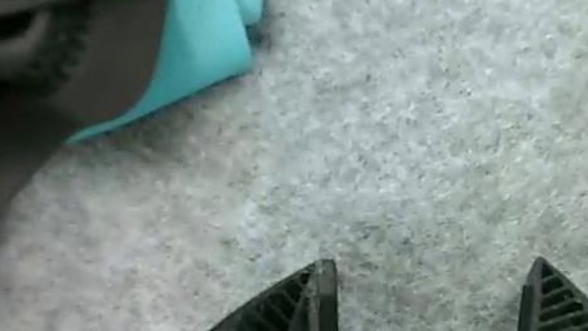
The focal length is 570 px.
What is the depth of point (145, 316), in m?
0.129
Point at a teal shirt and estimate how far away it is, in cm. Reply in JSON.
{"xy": [204, 28], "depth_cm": 10.5}
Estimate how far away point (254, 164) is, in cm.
12.5
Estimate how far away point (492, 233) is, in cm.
13.2
